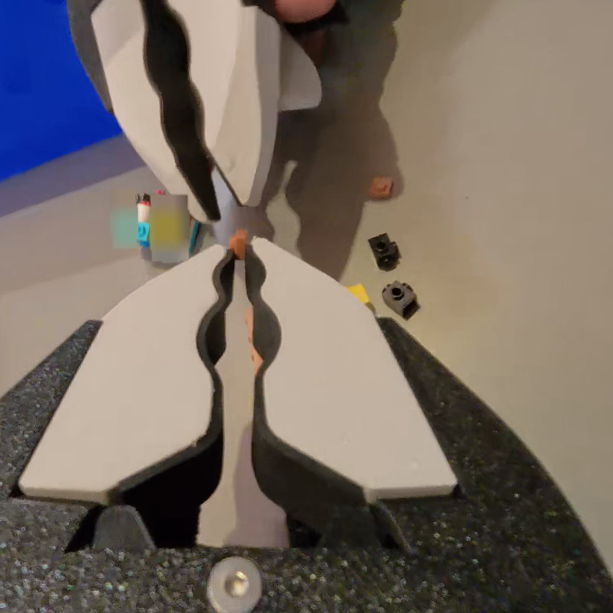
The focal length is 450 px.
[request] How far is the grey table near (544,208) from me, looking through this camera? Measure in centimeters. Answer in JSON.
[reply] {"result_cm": 18.0}
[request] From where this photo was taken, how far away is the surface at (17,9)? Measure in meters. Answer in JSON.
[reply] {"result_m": 0.170}
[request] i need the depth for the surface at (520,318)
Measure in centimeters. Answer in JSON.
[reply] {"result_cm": 16.8}
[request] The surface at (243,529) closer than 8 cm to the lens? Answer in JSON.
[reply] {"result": false}
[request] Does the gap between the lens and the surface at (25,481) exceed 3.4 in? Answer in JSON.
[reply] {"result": false}
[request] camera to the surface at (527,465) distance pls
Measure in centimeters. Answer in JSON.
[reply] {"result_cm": 7.4}
